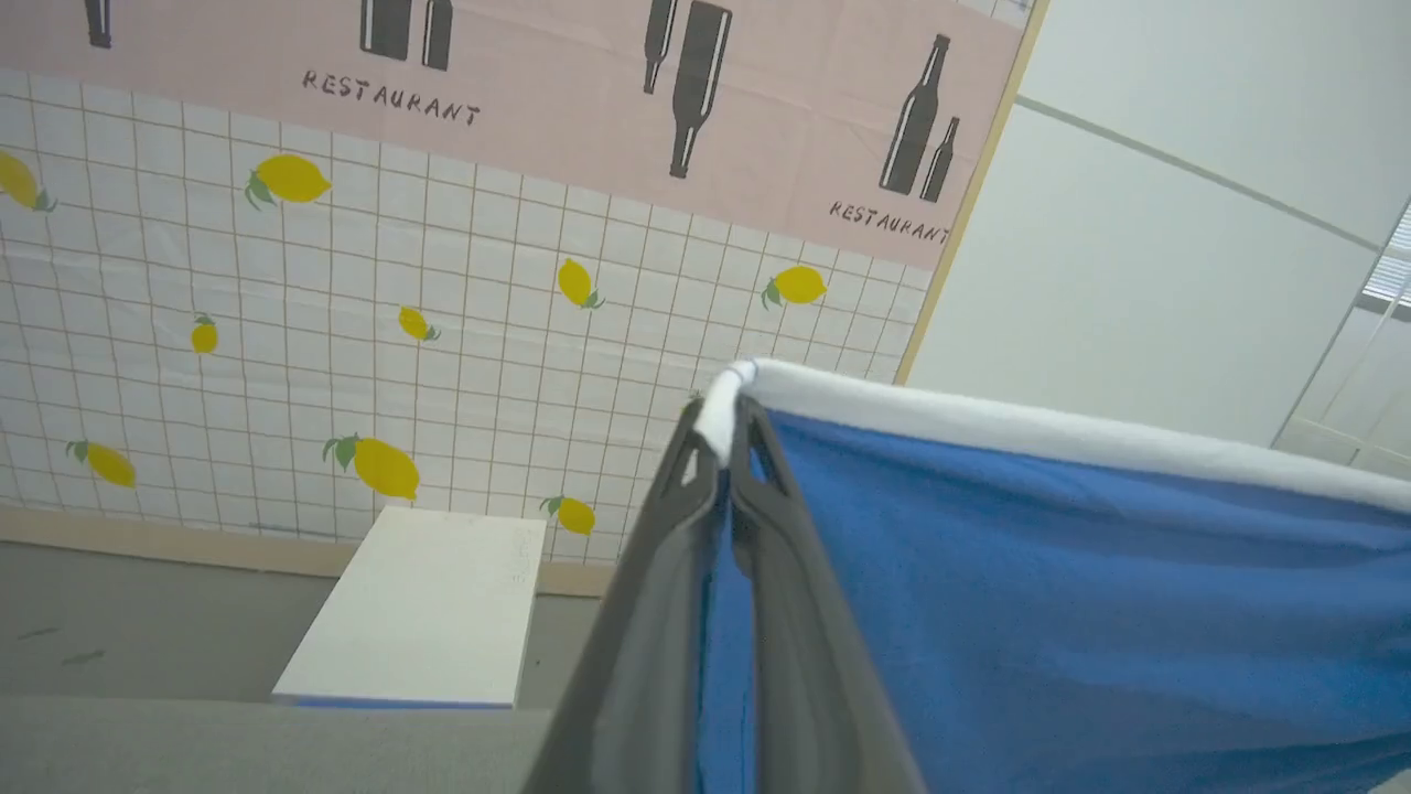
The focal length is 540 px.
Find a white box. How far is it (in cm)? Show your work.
Position in the image: (426, 605)
Endpoints: (325, 601), (529, 620)
Size in the image = sqrt((529 - 325)^2 + (620 - 601)^2) = 205 px
True size: about 22.1 cm
Depth = focal length * true size / size in the image = 540 * 22.1 / 205 = 58.2 cm
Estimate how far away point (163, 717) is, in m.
0.259
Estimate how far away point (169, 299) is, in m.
0.583
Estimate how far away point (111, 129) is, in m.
0.510
